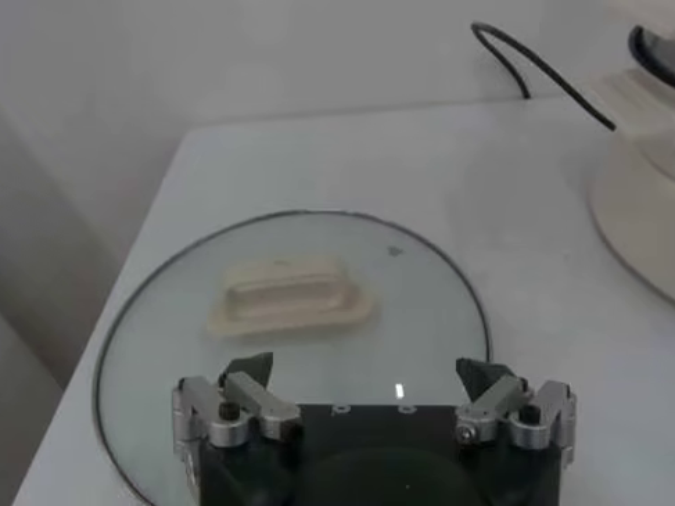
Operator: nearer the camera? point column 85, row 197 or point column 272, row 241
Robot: point column 272, row 241
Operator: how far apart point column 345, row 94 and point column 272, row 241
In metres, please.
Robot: 0.271
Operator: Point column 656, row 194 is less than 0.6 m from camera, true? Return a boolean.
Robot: true
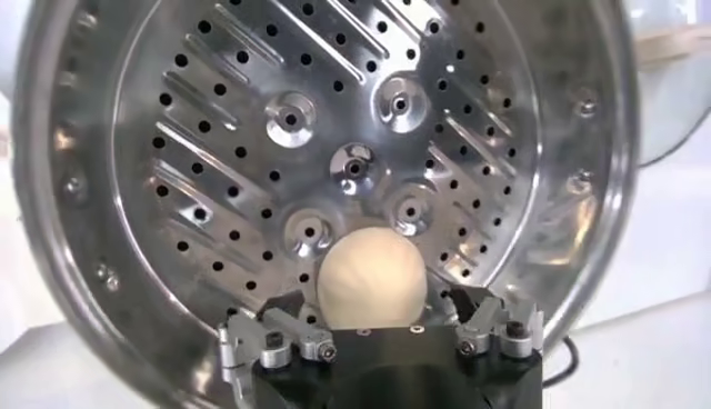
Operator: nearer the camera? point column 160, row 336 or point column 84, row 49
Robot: point column 84, row 49
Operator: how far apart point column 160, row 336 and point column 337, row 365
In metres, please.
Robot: 0.112
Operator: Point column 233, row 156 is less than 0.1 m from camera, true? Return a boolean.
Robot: false
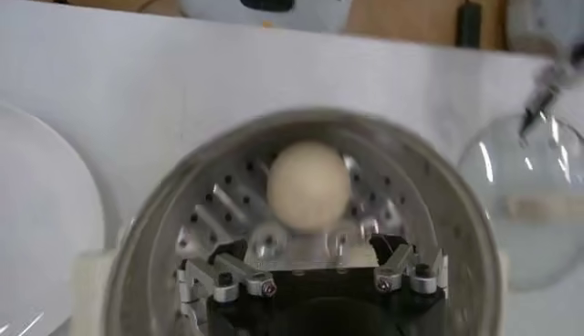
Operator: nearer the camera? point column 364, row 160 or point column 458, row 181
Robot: point column 458, row 181
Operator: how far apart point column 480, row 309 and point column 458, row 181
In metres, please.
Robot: 0.119
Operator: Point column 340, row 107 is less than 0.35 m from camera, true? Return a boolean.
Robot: false
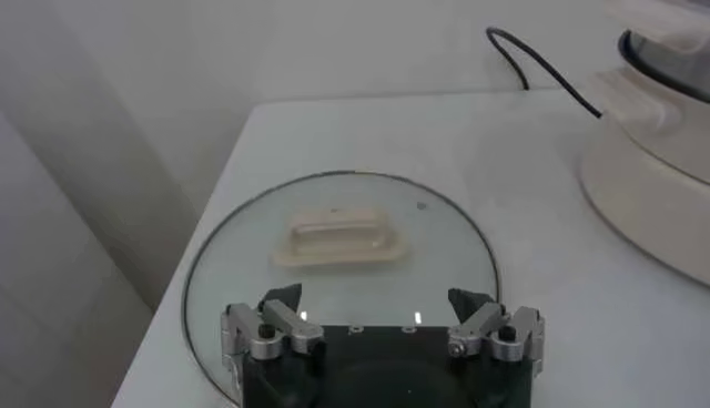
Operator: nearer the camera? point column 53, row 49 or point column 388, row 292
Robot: point column 388, row 292
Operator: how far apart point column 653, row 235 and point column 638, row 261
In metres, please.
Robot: 0.028
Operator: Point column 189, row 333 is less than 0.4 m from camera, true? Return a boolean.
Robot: true
